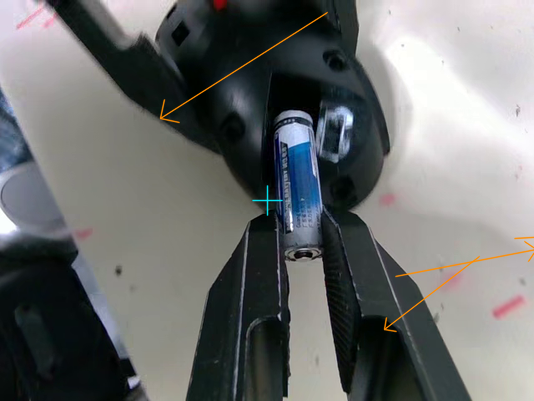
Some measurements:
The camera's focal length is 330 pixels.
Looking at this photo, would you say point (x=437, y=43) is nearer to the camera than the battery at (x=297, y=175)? No.
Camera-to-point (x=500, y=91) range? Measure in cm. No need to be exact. Close to 13 centimetres.
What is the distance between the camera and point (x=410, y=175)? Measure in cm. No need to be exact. About 13 centimetres.
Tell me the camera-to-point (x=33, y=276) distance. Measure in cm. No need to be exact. The camera is 29 centimetres from point (x=33, y=276).
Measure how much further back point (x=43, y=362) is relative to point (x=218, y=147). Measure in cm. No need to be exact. 14 centimetres, approximately.
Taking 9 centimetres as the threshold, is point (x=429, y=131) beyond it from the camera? Yes.
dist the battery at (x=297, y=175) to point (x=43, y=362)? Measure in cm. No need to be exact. Estimated: 29 centimetres.
